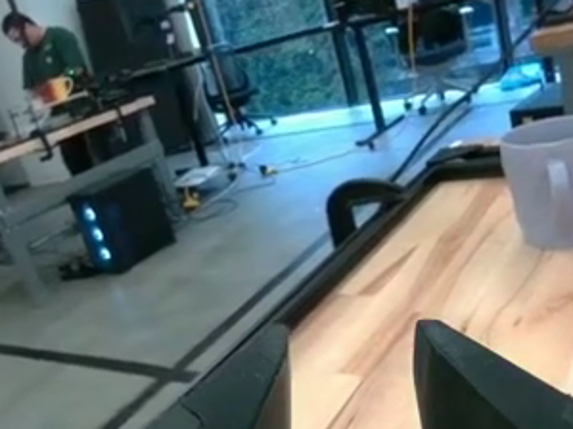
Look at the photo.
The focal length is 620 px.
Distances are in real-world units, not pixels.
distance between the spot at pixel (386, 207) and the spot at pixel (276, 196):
345 cm
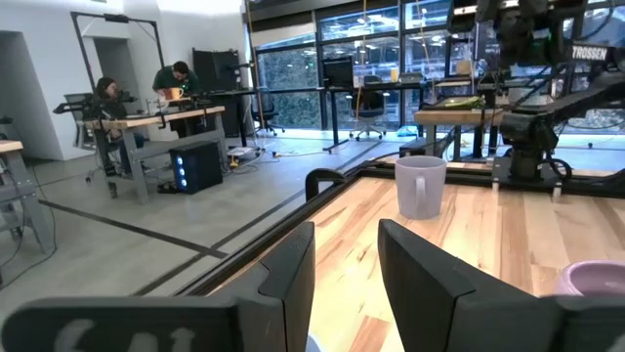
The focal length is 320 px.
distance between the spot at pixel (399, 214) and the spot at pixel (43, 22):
572 cm
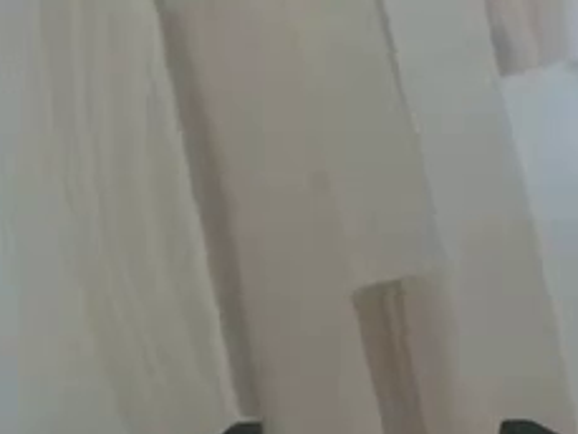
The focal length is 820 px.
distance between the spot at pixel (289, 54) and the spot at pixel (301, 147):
4 cm
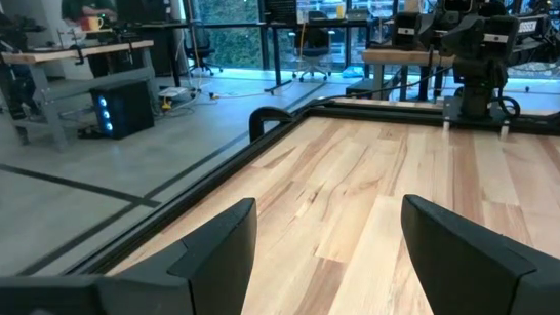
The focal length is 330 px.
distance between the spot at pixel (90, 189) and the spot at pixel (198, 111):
188 cm
